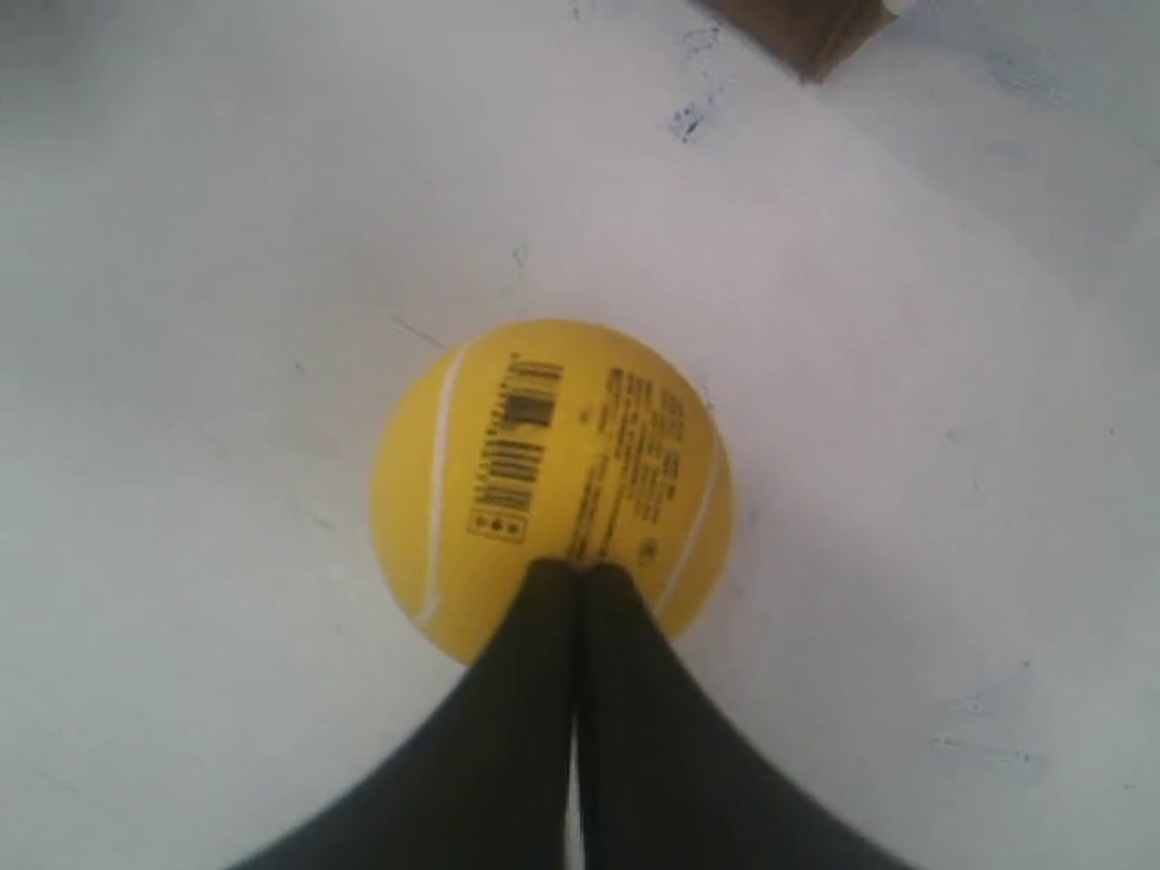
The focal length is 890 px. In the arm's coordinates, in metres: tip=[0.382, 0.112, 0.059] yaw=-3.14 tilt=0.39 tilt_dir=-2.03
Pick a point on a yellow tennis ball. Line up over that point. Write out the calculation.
Yellow tennis ball: pixel (550, 439)
Spot straight below the gripper: (522, 561)
Gap right in the picture ≈ -0.003 m
Gap up in the picture ≈ 0.026 m
Picture right, in the arm's axes = (cos(yaw), sin(yaw)) = (cos(-3.14), sin(-3.14)) = (-1.000, -0.002)
Picture up, in the arm's axes = (-sin(yaw), cos(yaw)) = (0.002, -1.000)
Move = gap right * picture right + gap up * picture up = -0.003 * (-1.000, -0.002) + 0.026 * (0.002, -1.000) = (0.003, -0.026) m
Goal = tip + move = (0.382, 0.112) + (0.003, -0.026) = (0.385, 0.086) m
Distance to move = sqrt(0.003^2 + (-0.026)^2) = 0.026 m
Already lined up (within 0.02 m)? 0.026 >= 0.02, so no
